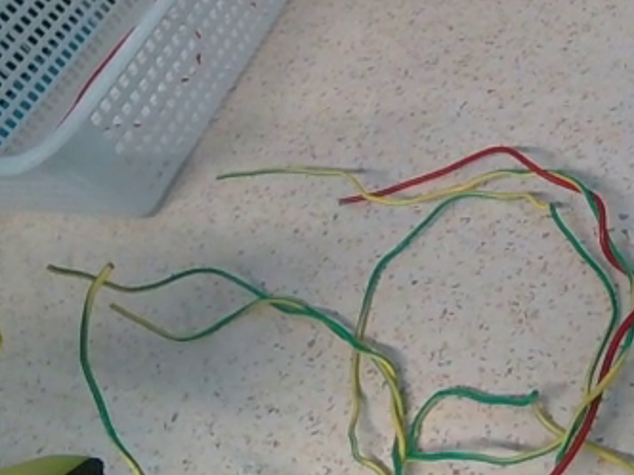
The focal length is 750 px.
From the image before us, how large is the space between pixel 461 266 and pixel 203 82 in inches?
10.36

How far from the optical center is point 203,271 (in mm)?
477

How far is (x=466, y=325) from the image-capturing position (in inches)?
13.88

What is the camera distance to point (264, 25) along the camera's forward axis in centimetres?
60.2

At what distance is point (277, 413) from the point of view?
1.250 feet

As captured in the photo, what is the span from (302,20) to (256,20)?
0.123 ft

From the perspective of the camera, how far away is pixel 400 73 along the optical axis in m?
0.498

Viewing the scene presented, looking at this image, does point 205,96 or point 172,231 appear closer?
point 172,231

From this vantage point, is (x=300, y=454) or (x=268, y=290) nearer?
(x=300, y=454)

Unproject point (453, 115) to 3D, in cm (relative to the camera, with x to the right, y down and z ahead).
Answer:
(8.3, -7.4, 44.6)

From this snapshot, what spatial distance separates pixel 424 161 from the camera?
43.4 cm

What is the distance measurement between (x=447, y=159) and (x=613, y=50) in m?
0.115

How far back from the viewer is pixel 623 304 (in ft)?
1.034

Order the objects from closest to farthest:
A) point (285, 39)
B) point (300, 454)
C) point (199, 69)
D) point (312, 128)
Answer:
point (300, 454), point (312, 128), point (199, 69), point (285, 39)

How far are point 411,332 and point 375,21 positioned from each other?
276mm

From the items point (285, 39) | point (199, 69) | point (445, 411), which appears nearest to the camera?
point (445, 411)

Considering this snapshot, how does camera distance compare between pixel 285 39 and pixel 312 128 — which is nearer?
pixel 312 128

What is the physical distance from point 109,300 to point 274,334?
0.473 ft

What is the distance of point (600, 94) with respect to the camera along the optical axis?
0.394 m

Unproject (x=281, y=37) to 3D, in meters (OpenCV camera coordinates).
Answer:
(-0.027, -0.160, 0.603)

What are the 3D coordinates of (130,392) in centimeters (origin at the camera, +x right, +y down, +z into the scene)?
(-10.4, 8.7, 44.5)

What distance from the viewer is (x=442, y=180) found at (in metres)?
0.417

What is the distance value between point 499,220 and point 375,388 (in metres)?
0.106
